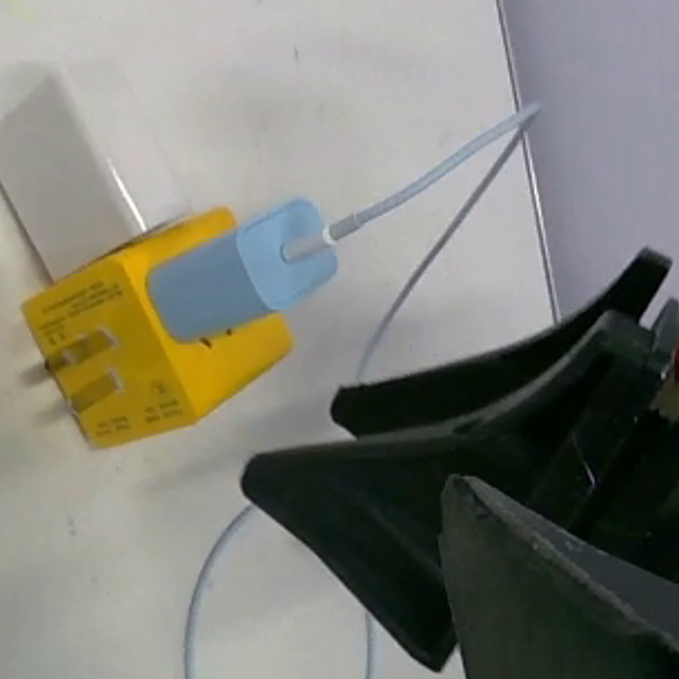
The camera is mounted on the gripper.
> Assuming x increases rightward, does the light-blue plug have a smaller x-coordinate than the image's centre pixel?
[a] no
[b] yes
b
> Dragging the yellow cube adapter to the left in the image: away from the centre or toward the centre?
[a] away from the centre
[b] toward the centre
a
